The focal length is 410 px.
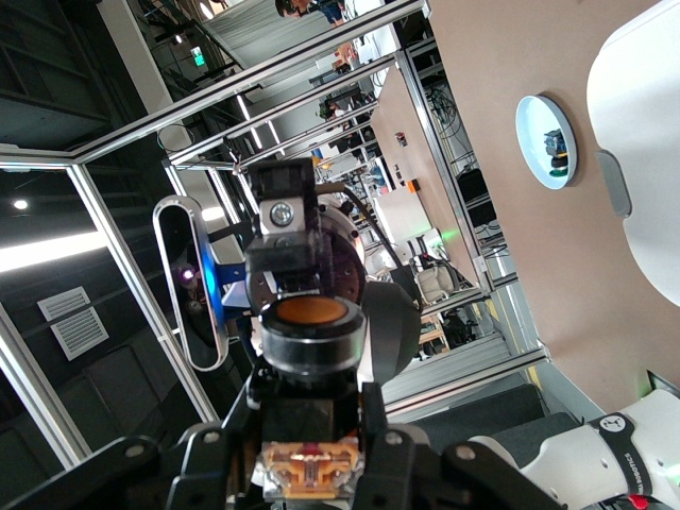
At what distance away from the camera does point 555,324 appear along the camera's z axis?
1163mm

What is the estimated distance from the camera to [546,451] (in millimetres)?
695

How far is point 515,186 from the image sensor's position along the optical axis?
104.3 cm

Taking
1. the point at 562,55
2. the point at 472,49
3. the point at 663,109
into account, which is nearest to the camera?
the point at 663,109

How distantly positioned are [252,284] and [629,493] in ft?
2.58

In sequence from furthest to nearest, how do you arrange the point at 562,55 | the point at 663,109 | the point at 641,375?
1. the point at 641,375
2. the point at 562,55
3. the point at 663,109

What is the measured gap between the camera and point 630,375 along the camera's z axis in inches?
32.77

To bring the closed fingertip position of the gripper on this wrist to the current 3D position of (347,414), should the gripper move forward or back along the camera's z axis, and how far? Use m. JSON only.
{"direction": "back", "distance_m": 0.026}

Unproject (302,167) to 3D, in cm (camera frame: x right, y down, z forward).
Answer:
(-1.8, -4.1, 18.7)

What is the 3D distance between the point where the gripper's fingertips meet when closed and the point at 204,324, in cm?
15.3

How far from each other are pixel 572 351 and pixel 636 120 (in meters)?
0.96

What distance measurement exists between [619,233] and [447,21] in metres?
0.70

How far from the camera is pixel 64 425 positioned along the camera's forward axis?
0.85 metres

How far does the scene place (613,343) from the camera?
2.794 ft

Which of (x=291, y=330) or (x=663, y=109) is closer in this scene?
(x=291, y=330)

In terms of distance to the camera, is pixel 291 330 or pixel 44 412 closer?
pixel 291 330

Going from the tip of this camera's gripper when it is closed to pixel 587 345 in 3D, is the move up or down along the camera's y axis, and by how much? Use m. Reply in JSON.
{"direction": "down", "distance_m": 0.158}

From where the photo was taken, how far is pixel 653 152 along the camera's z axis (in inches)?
12.20

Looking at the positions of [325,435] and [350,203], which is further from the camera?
[350,203]

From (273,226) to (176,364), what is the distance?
1.37 m

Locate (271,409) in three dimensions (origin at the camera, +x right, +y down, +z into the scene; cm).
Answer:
(-2.3, 5.0, 13.4)

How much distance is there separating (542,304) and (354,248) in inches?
44.07

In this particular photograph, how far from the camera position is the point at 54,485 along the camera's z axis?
3.83 inches

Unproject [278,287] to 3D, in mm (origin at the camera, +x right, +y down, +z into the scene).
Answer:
(-30, 14, 191)

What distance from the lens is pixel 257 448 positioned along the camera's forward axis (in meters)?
0.14

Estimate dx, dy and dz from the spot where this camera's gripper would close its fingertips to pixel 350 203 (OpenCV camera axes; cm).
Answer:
(1.6, -9.7, 12.2)

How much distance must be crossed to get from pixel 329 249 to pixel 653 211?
29.5 cm
